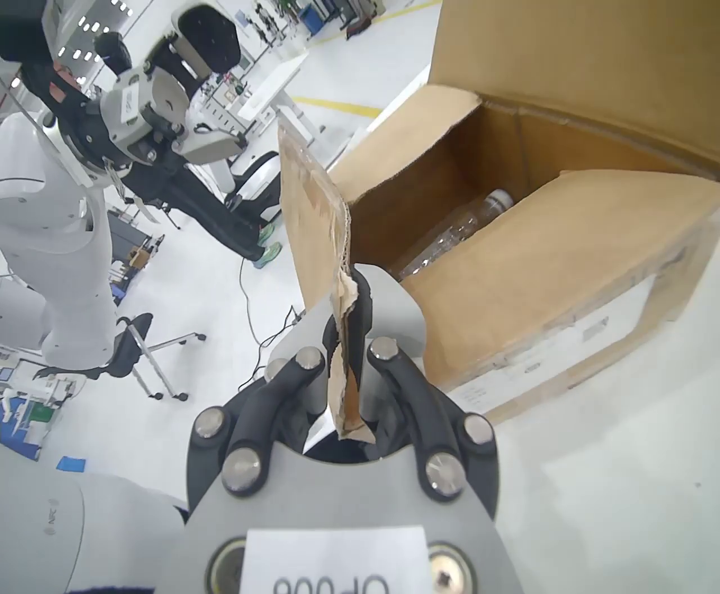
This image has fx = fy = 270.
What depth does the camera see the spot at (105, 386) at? The spot at (105, 386) sits about 279cm away.
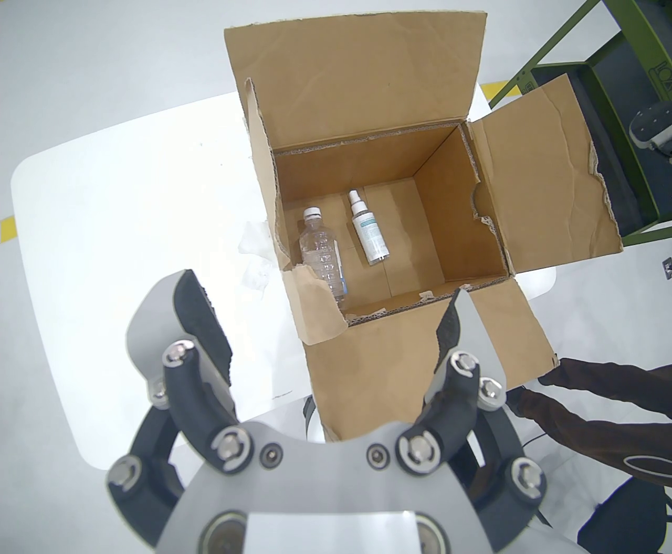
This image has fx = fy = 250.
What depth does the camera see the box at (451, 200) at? The box at (451, 200) sits about 41cm away.
